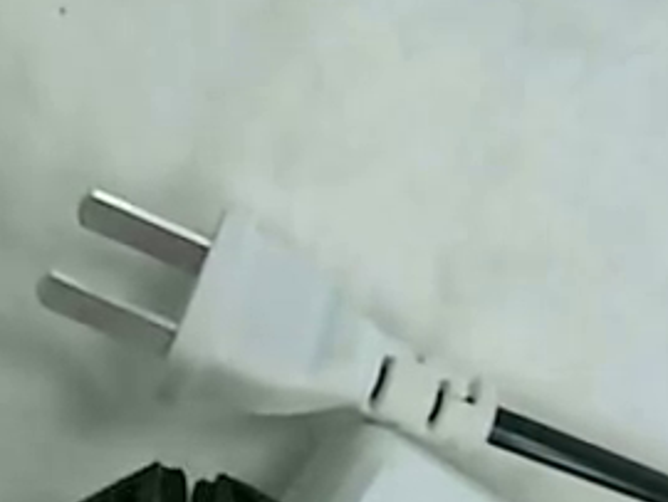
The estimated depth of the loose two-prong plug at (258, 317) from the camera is 12.8cm.
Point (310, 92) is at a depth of 14.4cm.
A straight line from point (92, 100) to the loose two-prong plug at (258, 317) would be 3.7cm long.
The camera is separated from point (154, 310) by 14.1cm.
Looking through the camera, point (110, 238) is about 14.0cm away.
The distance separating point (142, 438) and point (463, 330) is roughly 4.4cm.
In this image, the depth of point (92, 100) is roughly 14.1cm.
